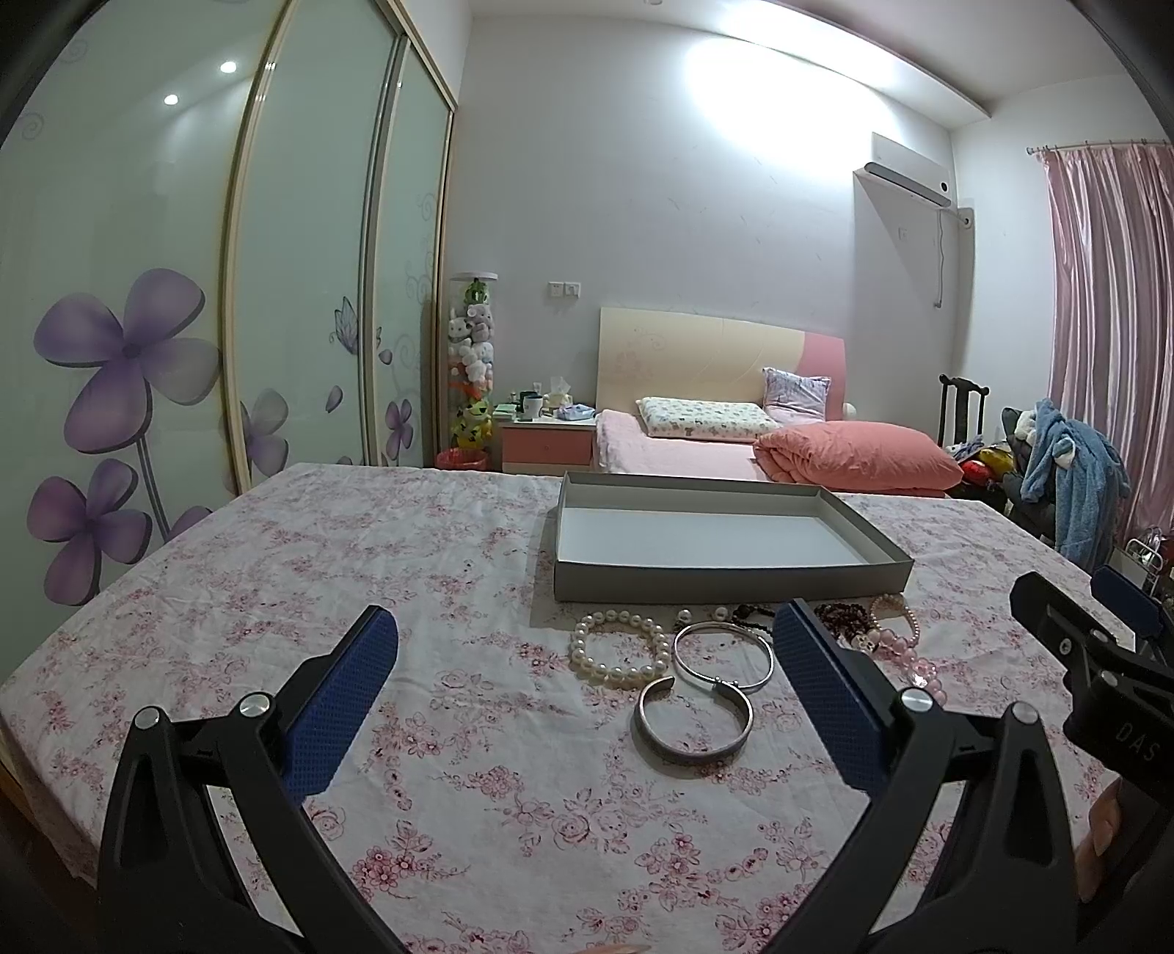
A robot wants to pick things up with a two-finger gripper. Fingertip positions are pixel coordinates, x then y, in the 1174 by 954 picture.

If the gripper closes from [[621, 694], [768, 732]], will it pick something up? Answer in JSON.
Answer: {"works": true}

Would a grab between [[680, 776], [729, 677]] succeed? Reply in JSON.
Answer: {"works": true}

